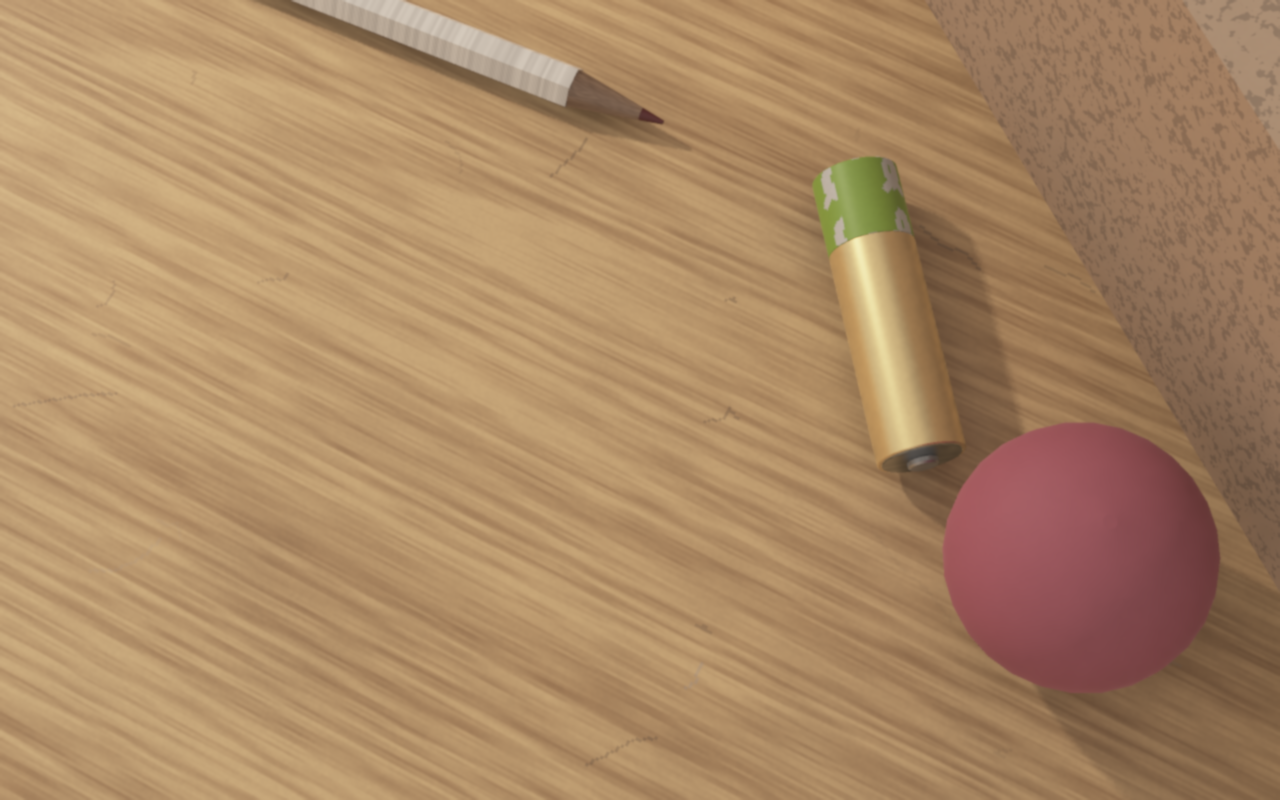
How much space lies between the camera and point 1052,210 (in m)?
0.321

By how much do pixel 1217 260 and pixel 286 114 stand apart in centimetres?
15.7

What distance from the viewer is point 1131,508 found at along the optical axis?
0.264m

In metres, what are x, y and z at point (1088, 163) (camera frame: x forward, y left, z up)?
(0.299, -0.070, 0.037)

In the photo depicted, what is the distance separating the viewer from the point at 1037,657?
0.885 feet

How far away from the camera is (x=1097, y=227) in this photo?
306 mm

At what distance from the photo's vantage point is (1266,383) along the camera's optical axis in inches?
10.77

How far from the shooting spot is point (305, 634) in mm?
299

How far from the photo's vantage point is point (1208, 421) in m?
0.298

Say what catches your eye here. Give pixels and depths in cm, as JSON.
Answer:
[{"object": "battery", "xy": [888, 316], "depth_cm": 30.0}]

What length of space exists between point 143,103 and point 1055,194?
156 millimetres

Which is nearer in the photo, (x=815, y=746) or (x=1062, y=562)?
(x=1062, y=562)

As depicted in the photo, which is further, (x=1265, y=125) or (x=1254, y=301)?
(x=1254, y=301)

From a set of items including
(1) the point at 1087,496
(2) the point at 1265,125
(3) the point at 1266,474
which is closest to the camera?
(2) the point at 1265,125

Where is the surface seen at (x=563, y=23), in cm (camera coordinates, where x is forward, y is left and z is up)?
(33.4, 1.3, 6.6)

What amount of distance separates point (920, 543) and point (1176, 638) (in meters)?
0.048

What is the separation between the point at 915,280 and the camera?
0.304 m

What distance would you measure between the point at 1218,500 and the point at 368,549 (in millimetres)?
136
